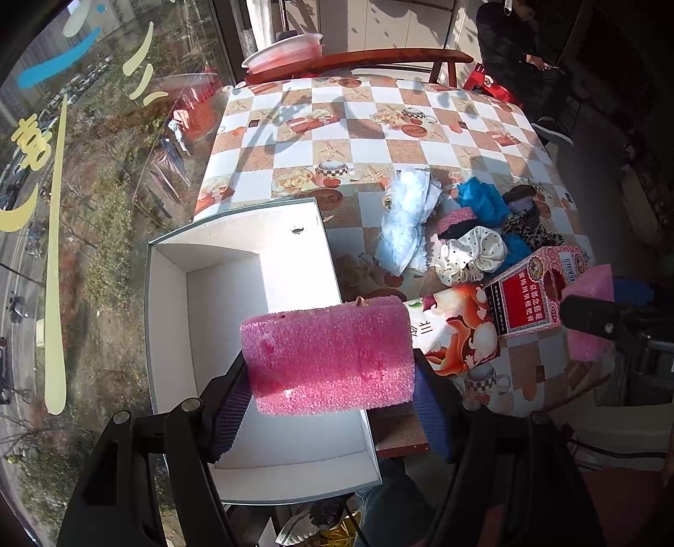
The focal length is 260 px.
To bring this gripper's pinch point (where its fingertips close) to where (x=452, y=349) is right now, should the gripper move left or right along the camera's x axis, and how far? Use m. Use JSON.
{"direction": "right", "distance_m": 0.124}

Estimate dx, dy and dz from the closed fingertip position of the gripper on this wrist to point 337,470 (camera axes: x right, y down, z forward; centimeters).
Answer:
(0.8, 15.7, 9.1)

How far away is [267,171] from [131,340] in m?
1.18

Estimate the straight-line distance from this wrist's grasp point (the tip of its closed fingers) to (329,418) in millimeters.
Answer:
190

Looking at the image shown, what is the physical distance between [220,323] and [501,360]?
38.2cm

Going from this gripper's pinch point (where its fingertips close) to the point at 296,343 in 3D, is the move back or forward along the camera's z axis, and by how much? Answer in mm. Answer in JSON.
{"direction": "back", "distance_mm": 31}

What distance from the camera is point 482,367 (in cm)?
29.1

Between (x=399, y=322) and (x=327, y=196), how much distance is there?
31.0 centimetres

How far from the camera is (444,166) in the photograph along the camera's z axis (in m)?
0.39

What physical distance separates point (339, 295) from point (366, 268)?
0.397 ft

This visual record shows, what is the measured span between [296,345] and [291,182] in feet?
1.11

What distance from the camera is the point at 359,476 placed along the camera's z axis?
0.20 meters

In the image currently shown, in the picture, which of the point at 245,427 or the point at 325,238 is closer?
the point at 325,238

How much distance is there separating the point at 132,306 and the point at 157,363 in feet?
3.84

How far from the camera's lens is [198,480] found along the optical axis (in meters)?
0.04

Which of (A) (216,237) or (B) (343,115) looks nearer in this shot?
(A) (216,237)

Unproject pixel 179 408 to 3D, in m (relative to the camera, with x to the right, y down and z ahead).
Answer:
(-0.050, 0.040, 0.068)

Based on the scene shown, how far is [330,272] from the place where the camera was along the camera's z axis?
0.24 metres

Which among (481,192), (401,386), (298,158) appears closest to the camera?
(401,386)

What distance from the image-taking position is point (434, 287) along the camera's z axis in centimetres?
32.5

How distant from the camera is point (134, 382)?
37.54 inches

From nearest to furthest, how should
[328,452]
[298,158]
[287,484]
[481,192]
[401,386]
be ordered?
1. [401,386]
2. [287,484]
3. [328,452]
4. [481,192]
5. [298,158]

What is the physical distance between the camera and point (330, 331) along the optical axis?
3.92 inches

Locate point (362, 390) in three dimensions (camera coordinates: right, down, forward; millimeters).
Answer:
(13, 42, 99)

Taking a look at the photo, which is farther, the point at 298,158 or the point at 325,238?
the point at 298,158

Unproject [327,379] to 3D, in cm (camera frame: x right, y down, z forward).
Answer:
(-0.1, 3.7, 9.9)

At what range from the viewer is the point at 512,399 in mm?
270
